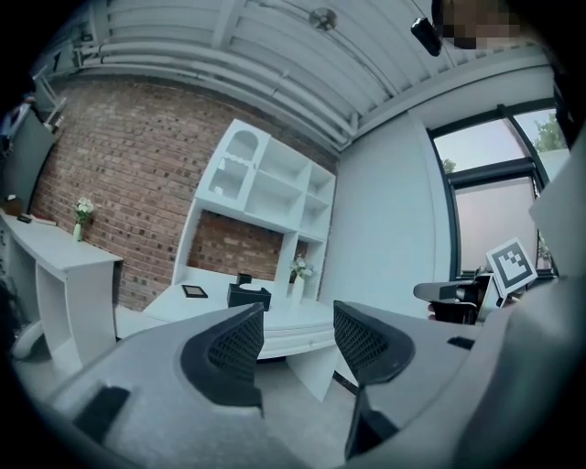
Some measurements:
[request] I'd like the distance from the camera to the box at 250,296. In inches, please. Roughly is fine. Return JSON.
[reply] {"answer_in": 24}
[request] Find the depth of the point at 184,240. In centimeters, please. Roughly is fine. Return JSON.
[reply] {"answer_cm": 65}
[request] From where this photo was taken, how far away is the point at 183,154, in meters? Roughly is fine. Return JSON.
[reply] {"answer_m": 0.84}
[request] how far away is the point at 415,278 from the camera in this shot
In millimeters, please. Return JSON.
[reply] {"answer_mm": 761}
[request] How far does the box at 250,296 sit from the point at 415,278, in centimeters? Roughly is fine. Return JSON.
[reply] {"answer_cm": 105}
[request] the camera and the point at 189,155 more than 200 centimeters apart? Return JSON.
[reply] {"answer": false}
